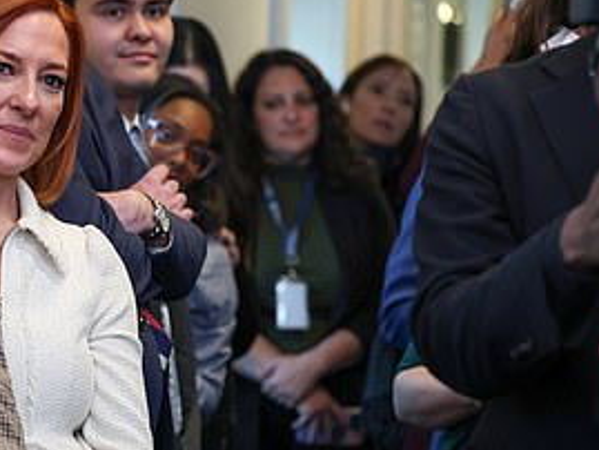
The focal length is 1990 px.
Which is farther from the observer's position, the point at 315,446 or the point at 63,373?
the point at 315,446

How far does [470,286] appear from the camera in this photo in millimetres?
1975

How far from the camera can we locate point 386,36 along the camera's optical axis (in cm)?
1135

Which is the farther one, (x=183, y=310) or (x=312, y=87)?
(x=312, y=87)

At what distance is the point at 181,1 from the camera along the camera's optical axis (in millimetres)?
5879

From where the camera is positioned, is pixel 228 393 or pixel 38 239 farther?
pixel 228 393

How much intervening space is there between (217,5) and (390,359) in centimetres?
277

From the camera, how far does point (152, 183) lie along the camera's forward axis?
3.38 metres

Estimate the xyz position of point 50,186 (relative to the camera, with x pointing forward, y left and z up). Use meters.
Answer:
(3.00, 0.38, 0.06)

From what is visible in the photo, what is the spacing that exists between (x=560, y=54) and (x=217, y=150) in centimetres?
238

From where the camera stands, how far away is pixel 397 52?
11.7m

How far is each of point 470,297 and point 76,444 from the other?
3.24 feet

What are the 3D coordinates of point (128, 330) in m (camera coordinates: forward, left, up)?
(2.90, 0.25, -0.15)

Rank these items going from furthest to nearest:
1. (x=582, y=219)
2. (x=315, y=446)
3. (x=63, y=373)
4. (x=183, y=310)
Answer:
(x=315, y=446), (x=183, y=310), (x=63, y=373), (x=582, y=219)

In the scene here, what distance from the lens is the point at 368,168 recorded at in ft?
17.3

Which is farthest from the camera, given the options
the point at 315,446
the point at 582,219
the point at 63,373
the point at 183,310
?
the point at 315,446

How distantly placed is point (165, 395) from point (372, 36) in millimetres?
7930

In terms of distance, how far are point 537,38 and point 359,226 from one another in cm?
222

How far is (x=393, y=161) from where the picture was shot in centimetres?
651

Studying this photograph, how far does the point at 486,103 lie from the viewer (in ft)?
6.82

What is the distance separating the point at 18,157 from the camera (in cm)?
285

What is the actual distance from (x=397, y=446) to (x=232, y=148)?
1114mm

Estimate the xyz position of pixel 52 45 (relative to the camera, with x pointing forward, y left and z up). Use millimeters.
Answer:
(2961, 370, 268)
